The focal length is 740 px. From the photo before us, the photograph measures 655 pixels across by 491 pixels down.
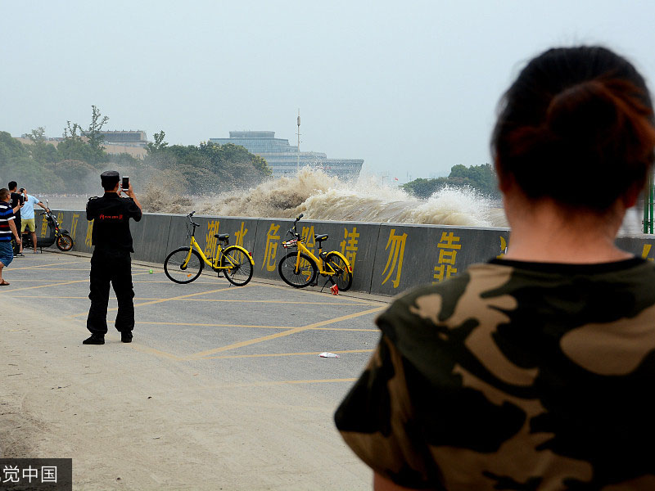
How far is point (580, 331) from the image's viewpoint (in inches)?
47.1

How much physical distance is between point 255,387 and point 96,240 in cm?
309

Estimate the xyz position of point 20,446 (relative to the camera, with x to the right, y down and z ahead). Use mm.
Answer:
(-2001, 1308, 4756)

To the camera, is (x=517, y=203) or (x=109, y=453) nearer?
(x=517, y=203)

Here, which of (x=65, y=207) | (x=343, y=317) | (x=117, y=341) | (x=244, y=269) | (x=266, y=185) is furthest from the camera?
(x=65, y=207)

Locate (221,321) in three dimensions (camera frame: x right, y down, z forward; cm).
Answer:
(-144, 103, 1000)

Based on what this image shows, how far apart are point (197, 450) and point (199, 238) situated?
13226 mm

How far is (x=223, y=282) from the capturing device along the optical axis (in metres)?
14.7

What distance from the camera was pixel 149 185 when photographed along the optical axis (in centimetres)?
6263

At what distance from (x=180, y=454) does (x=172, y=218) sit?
1411 cm

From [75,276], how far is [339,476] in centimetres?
1228

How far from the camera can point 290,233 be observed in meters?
14.5

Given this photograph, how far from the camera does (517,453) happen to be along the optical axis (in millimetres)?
1228

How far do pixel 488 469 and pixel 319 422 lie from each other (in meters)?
4.24

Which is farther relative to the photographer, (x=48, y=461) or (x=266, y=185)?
(x=266, y=185)

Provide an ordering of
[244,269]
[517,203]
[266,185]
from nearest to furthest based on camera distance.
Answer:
[517,203], [244,269], [266,185]

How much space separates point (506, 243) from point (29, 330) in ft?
22.8

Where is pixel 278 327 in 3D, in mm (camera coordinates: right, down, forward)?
(-636, 1074, 9592)

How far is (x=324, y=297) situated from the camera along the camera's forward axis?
1285cm

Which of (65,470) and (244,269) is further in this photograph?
(244,269)

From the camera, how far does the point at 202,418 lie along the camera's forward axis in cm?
538

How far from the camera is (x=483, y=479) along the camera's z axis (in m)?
1.26

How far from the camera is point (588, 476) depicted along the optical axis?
1.21 m
